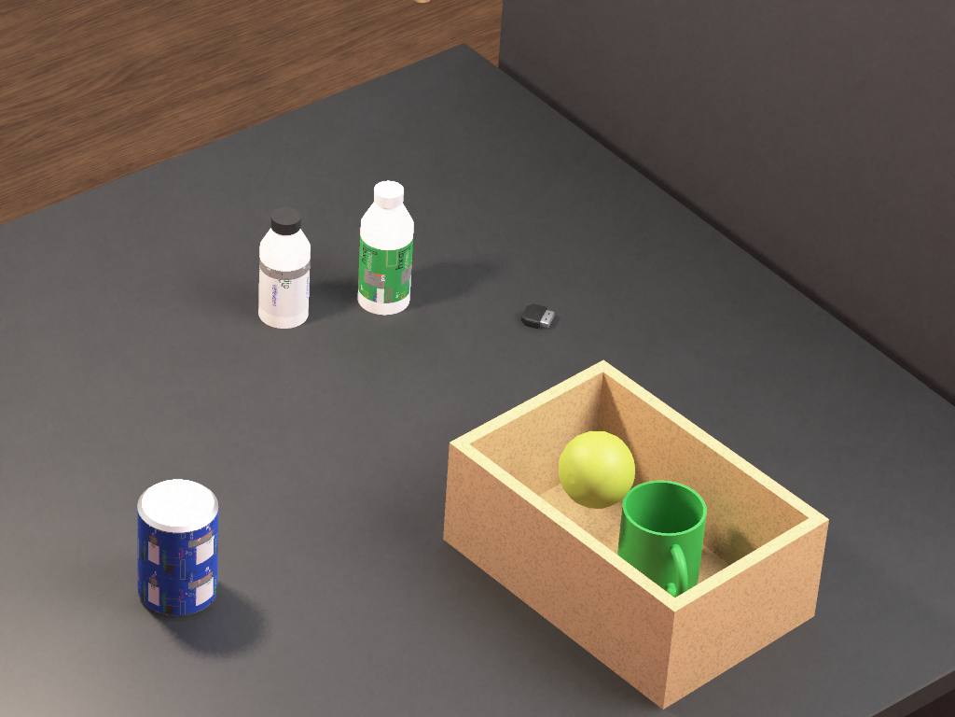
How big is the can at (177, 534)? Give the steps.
True size ≈ 12.6 cm
Edge pixels: (177, 480), (177, 615)
Size in the image = 615 - 480 = 135 px
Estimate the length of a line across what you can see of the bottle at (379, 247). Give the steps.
True size ≈ 5.2 cm
Edge pixels: (360, 246), (411, 249)
Size in the image = √((411 - 360)² + (249 - 246)²) = 51 px
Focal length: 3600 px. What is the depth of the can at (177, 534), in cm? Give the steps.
Depth = focal length · true size / size in the image = 3600 · 12.6 / 135 = 336.0 cm
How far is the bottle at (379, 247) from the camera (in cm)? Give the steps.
Depth = focal length · true size / size in the image = 3600 · 5.2 / 51 = 367.1 cm
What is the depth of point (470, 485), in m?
3.362
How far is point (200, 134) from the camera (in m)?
5.088
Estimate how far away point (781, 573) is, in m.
3.293
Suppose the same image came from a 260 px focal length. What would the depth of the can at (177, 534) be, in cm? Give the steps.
Depth = focal length · true size / size in the image = 260 · 12.6 / 135 = 24.3 cm
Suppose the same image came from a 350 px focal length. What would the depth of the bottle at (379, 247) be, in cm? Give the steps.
Depth = focal length · true size / size in the image = 350 · 5.2 / 51 = 35.7 cm
